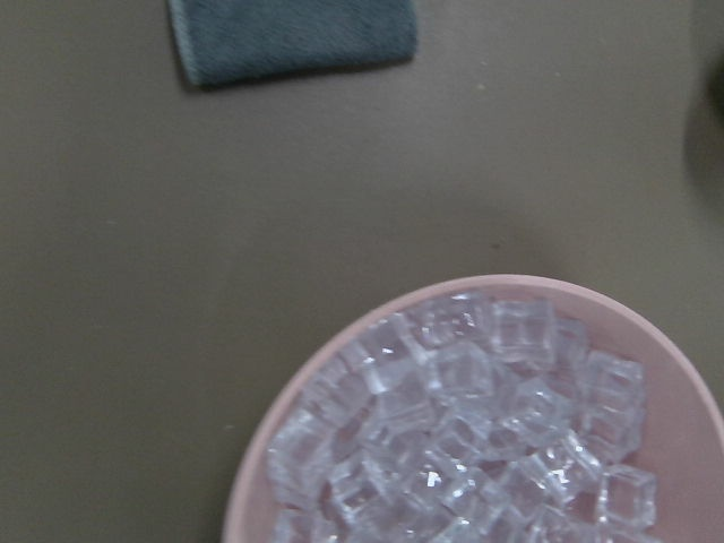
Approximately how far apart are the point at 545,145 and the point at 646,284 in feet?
0.332

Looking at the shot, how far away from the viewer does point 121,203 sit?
0.262m

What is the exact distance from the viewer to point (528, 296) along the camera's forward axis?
0.751ft

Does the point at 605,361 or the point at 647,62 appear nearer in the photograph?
the point at 605,361

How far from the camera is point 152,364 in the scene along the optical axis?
266 mm

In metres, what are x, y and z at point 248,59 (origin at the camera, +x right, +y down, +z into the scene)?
(-0.058, -0.106, 0.262)

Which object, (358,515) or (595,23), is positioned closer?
(358,515)

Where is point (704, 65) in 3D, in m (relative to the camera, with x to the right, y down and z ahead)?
(0.203, -0.122, 0.309)

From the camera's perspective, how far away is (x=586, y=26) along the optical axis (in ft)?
0.978

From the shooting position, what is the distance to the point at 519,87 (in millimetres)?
293

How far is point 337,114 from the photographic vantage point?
0.912 feet

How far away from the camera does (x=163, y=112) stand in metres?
0.264

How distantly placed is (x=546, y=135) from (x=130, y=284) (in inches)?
9.38

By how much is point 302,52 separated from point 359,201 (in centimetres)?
8.1

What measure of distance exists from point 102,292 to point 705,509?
29.5 cm

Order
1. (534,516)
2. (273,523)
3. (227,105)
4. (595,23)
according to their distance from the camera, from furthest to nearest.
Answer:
(595,23), (227,105), (534,516), (273,523)

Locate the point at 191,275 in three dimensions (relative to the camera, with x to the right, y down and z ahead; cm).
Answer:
(-8.8, 0.3, 26.8)

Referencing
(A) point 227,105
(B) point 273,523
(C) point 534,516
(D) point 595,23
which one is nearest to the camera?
(B) point 273,523

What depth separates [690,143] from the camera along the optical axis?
30.9cm

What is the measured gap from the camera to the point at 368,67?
11.02 inches

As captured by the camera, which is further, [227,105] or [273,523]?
[227,105]

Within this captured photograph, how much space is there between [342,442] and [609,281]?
0.594ft

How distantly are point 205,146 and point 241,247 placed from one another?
5.4 cm
